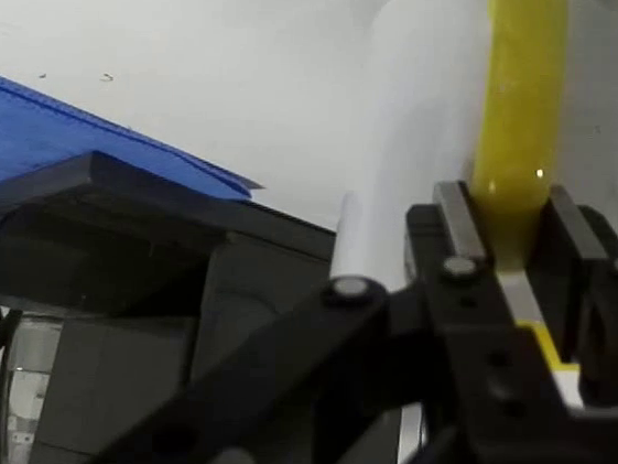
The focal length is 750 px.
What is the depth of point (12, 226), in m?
0.471
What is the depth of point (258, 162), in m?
0.405
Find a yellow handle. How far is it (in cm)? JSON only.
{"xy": [523, 67], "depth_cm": 16.0}
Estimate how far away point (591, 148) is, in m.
0.188
